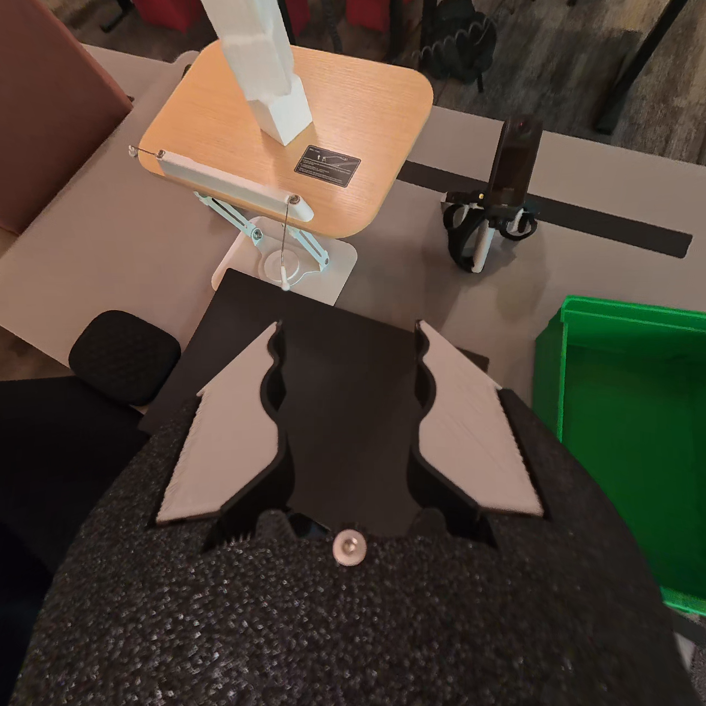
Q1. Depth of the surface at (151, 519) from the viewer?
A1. 5.9cm

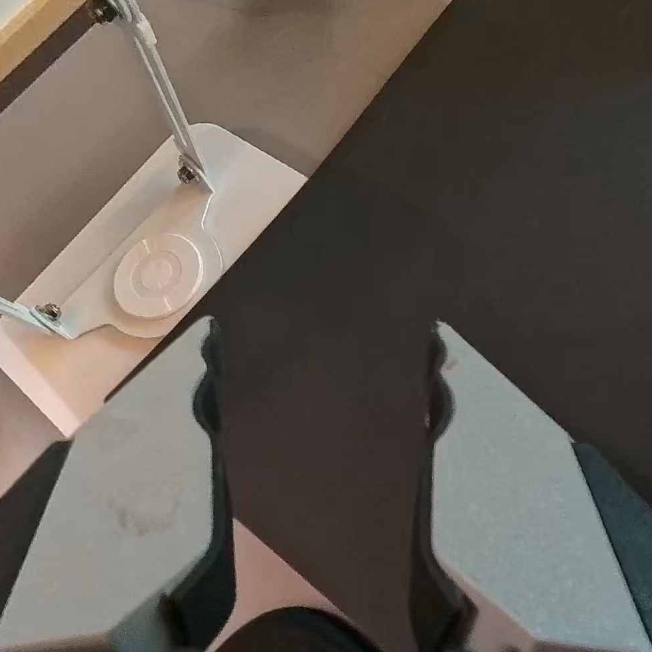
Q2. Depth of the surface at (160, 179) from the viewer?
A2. 39.6cm

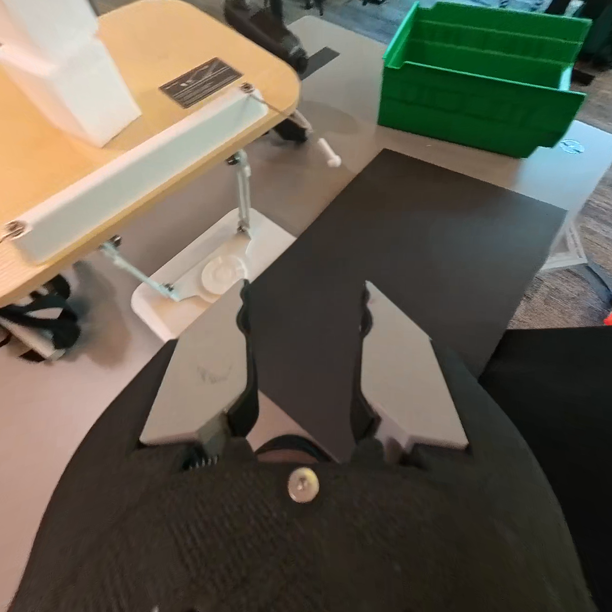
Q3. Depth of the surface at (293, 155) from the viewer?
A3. 46.1cm

